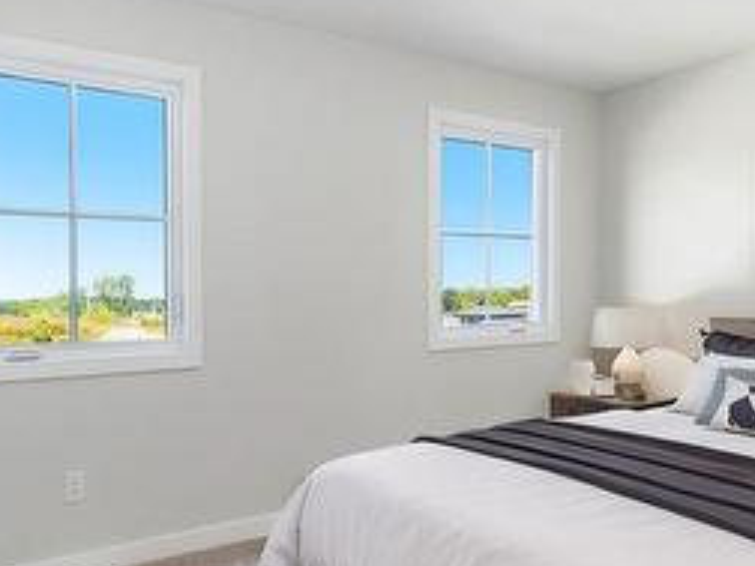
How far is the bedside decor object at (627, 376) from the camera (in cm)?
418.0
